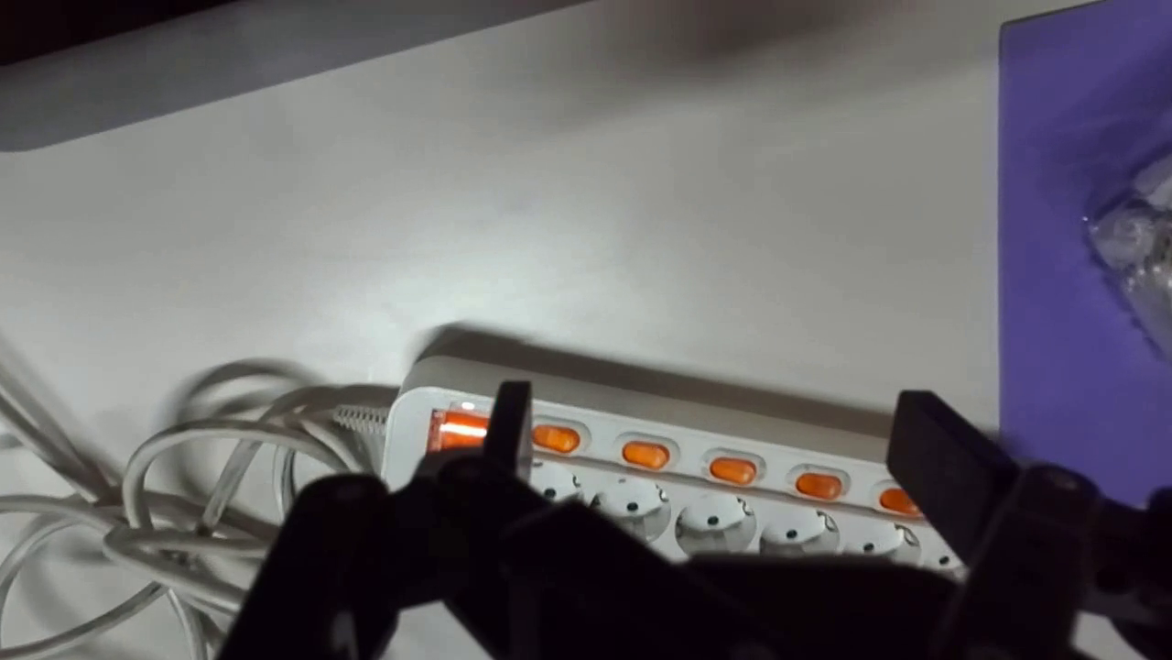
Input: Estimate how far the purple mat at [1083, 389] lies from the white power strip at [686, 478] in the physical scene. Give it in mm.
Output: 209 millimeters
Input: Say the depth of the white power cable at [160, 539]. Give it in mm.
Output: 325 millimeters from the camera.
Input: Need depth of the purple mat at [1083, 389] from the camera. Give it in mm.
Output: 339 millimeters or so.
